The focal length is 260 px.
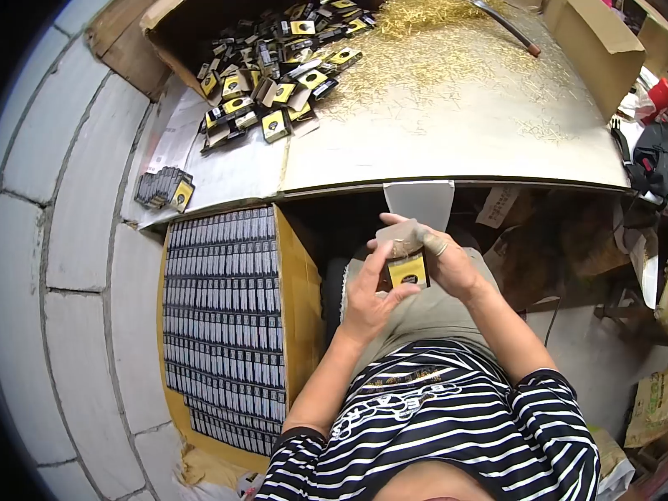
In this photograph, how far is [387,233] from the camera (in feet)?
1.000

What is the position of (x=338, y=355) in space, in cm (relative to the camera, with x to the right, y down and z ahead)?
(0.3, 14.7, 34.2)

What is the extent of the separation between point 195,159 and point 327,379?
59.8 cm

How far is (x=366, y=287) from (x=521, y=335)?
236mm

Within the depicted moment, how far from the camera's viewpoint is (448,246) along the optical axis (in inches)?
11.29

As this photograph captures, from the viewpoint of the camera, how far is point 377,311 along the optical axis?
12.29 inches

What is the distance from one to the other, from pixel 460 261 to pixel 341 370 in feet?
0.728

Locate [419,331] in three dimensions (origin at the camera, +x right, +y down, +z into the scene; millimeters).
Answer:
(166, 160, 468)

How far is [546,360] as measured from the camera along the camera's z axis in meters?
0.253

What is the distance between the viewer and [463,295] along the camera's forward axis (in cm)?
30.5

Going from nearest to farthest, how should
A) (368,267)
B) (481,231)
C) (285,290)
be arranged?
(368,267)
(285,290)
(481,231)

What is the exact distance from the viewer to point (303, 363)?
1.594ft

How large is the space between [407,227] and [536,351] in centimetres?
26.5

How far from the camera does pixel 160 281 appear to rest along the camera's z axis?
1.857 ft

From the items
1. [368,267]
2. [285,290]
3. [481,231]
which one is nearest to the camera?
[368,267]

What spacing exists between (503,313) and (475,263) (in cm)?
24.2

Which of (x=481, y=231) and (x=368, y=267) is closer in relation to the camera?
(x=368, y=267)

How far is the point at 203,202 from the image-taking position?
527 mm

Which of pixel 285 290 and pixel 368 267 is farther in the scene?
pixel 285 290

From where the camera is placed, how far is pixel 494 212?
28.21 inches

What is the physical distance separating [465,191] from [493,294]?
0.683 metres

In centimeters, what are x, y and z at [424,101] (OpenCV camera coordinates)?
(16.3, -28.9, 41.0)
